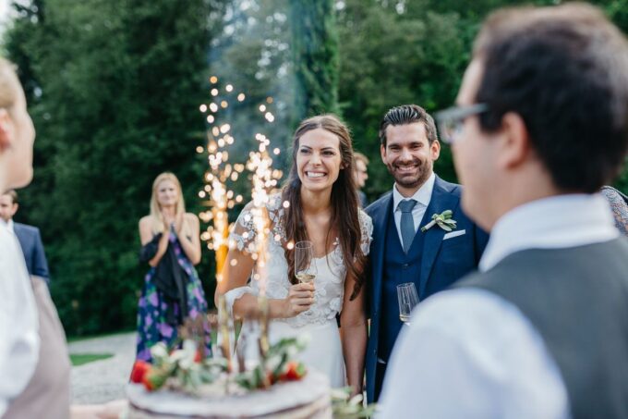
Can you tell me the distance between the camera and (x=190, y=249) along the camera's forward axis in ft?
26.8

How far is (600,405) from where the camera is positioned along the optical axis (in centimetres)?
95

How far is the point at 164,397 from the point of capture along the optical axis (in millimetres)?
1667

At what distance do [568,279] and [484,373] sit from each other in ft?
0.76

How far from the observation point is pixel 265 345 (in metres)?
1.81

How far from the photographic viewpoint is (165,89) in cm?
1877

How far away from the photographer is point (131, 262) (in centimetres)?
1772

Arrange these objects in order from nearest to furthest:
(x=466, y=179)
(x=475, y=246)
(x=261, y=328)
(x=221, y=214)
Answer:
1. (x=466, y=179)
2. (x=261, y=328)
3. (x=221, y=214)
4. (x=475, y=246)

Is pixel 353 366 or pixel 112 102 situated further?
pixel 112 102

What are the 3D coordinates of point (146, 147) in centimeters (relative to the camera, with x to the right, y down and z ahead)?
(-503, -186, 1827)

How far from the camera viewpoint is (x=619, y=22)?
643 inches

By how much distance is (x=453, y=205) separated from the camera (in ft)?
12.3

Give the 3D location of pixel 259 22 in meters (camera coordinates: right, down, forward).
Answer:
(-1.58, -5.45, 17.78)

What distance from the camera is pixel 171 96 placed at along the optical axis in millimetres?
18453

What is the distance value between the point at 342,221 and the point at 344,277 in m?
0.36

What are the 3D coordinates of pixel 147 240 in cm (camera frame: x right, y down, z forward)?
(-225, 41, 822)

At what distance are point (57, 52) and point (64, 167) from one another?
12.8 ft

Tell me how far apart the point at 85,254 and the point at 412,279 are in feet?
54.9

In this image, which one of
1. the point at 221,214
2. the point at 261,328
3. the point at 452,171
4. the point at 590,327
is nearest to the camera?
the point at 590,327

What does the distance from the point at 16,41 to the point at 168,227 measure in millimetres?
17452

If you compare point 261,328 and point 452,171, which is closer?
point 261,328

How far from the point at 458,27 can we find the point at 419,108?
51.4ft

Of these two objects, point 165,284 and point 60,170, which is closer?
point 165,284
